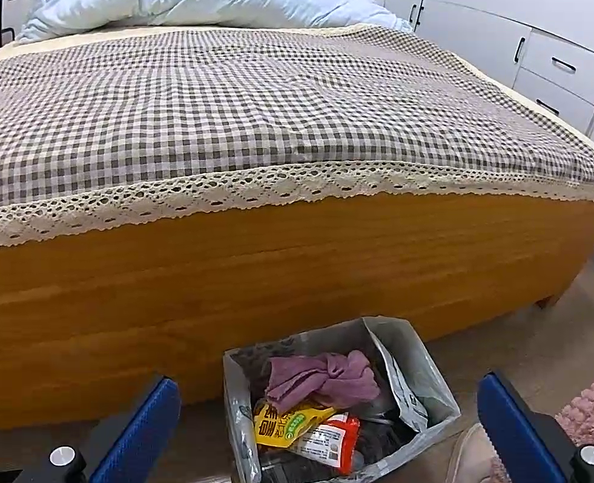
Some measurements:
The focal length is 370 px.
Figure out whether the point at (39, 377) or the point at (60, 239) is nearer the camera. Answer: It looks like the point at (60, 239) is nearer.
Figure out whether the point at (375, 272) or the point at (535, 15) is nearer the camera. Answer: It looks like the point at (375, 272) is nearer.
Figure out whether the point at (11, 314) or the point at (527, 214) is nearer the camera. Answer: It looks like the point at (11, 314) is nearer.
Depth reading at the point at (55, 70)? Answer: I'd say 514 mm.
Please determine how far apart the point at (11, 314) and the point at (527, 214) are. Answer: They're about 683 mm apart.
